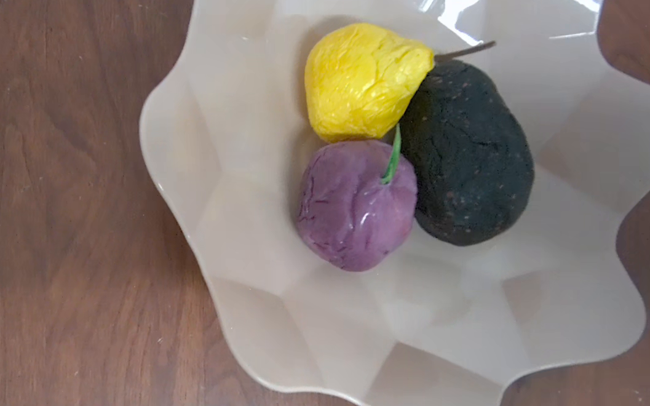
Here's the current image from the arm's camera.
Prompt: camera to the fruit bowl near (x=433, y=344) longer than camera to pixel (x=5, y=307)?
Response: Yes

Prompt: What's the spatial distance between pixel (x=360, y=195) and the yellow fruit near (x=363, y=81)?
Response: 5.4 cm

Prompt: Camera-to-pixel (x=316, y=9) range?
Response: 24.4 cm

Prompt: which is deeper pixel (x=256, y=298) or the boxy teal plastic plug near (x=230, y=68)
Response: I'd need a view that shows the boxy teal plastic plug, and this one doesn't.

